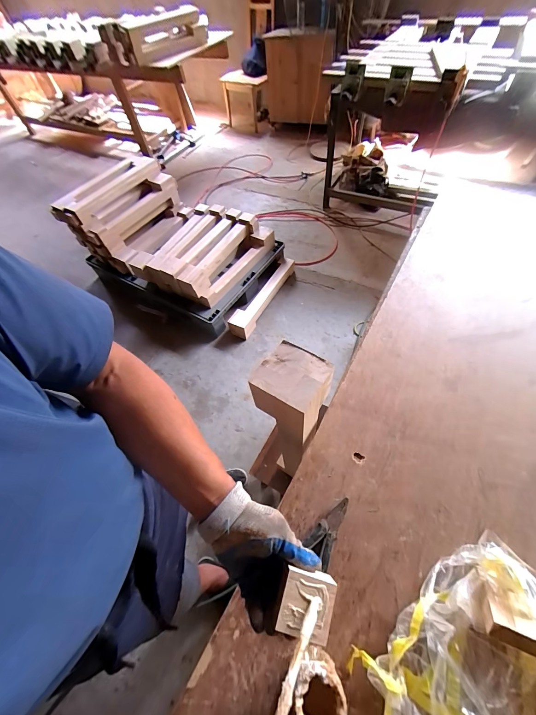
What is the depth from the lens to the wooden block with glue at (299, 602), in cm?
34.2
